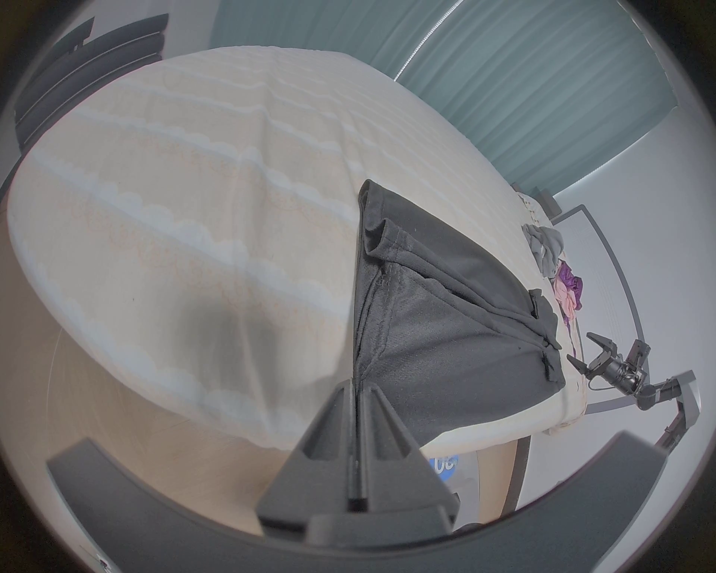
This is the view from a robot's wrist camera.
For this photo, is pixel (515, 291) or pixel (239, 438) closer to the camera? Answer: Going with pixel (239, 438).
Work out how far pixel (487, 301) is from pixel (515, 291). No need to be exact. Answer: Approximately 12 cm.
What distance is pixel (444, 206) from the camera at? No need to be exact. Answer: About 26 cm from the camera.
Hey, which is nearer the camera, pixel (403, 250) or pixel (321, 123)? Answer: Going with pixel (403, 250).
Compared with pixel (487, 301), is pixel (310, 201) farther from the camera? (yes/no) Answer: No.
Estimate the real-world distance between pixel (310, 201) and pixel (444, 206). No need to be exact. Answer: roughly 21 cm
